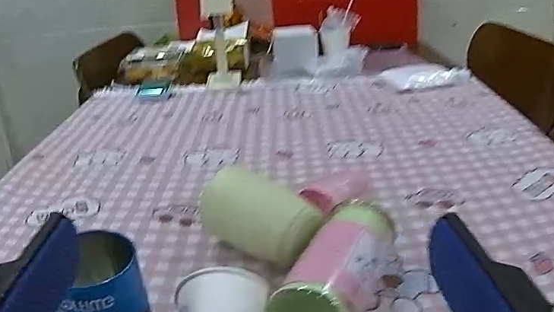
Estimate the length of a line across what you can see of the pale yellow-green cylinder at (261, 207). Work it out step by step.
Real size ~ 7.3 cm
Edge pixels: (240, 250), (275, 182)
Apparent size = sqrt((275 - 240)**2 + (250 - 182)**2) = 76 px
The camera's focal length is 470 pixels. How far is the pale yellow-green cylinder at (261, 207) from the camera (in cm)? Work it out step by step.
Depth = focal length * real size / apparent size = 470 * 7.3 / 76 = 45.1 cm
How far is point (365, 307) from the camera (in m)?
0.325
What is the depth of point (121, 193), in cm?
58.8
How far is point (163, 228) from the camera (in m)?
0.507
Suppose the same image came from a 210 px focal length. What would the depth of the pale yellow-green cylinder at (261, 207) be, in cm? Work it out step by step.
Depth = focal length * real size / apparent size = 210 * 7.3 / 76 = 20.2 cm
